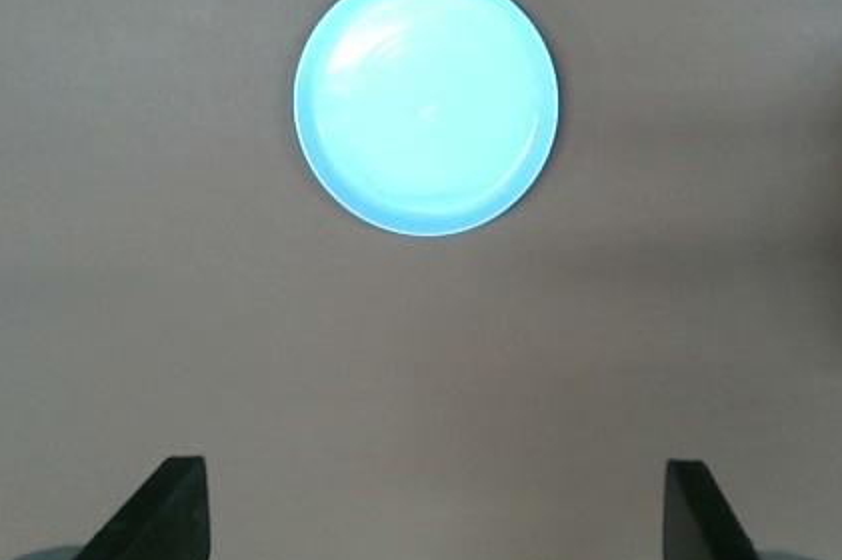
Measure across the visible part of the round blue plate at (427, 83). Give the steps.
Real size ≈ 18.5 cm
Opposite edges: (295, 103), (557, 103)
Size in the image = 557 - 295 = 262 px
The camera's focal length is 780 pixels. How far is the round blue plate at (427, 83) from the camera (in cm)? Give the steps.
Distance = focal length * real size / size in the image = 780 * 18.5 / 262 = 55.1 cm
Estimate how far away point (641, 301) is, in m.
0.585
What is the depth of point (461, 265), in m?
0.582
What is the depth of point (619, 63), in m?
0.554
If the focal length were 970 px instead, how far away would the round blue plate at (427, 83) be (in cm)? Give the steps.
Distance = focal length * real size / size in the image = 970 * 18.5 / 262 = 68.5 cm
